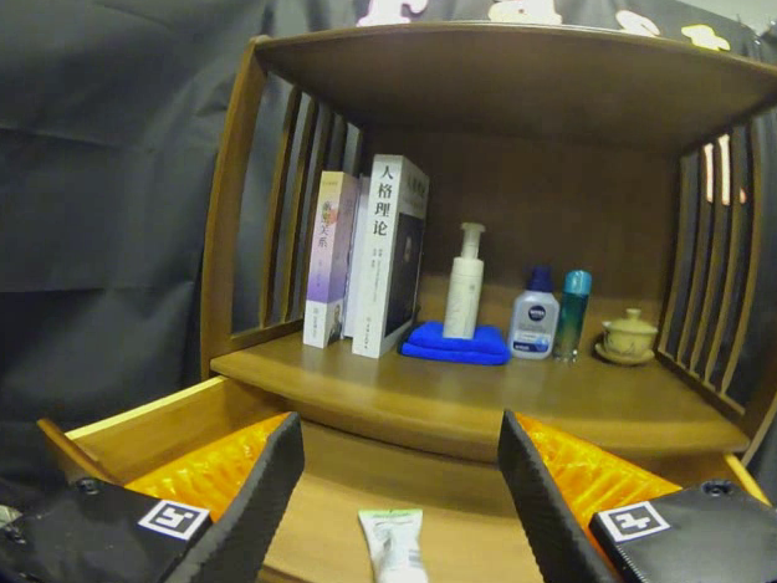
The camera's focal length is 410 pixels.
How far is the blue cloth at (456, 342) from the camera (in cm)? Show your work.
Physical size ≈ 12.2 cm
Opposite edges: (407, 339), (507, 346)
Apparent size = √((507 - 407)² + (346 - 339)²) = 100 px
Depth = focal length · physical size / apparent size = 410 · 12.2 / 100 = 50.0 cm
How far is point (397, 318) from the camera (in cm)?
52.4
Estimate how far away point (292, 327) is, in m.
0.517
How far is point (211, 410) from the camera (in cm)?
34.5
